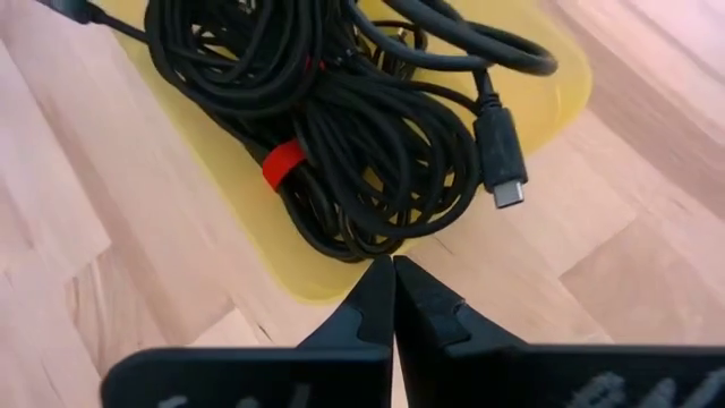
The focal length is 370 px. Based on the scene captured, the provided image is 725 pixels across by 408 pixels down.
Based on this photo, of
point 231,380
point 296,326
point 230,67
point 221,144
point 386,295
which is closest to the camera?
point 231,380

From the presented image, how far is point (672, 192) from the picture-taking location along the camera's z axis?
17.0 cm

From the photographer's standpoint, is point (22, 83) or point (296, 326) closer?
point (296, 326)

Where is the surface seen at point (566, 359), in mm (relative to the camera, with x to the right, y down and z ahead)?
(20, 15, 35)

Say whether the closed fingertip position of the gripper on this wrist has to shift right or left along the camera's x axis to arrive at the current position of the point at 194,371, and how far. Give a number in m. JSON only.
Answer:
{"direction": "left", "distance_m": 0.026}

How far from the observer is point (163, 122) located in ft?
0.744

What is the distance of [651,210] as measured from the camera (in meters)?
0.171

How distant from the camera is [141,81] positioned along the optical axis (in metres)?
0.235

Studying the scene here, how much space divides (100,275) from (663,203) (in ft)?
1.004

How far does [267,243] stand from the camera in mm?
203

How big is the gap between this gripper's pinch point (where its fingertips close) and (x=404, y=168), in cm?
5.2

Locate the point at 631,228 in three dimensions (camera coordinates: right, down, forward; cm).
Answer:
(12.8, 1.0, 17.1)

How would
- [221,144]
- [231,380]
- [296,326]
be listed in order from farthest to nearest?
[221,144]
[296,326]
[231,380]

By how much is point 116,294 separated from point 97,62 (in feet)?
0.504

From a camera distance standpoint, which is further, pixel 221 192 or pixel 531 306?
pixel 221 192

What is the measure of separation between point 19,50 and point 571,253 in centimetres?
37.7

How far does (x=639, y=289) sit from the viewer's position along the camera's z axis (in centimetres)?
16.7

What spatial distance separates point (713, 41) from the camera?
175 mm

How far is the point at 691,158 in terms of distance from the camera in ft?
0.559

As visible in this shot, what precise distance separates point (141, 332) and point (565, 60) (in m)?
0.275

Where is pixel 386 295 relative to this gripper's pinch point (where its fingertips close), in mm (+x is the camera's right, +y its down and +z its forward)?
(-5, 0, -31)

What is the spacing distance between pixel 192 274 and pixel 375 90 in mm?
146

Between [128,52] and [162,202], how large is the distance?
0.107 meters

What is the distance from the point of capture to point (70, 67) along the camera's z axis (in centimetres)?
24.8

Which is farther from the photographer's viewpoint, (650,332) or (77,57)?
(77,57)

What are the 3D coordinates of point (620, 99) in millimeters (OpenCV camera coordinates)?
(129, -53, 180)

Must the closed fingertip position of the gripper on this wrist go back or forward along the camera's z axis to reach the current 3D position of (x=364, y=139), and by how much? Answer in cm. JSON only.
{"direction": "forward", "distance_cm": 4.7}
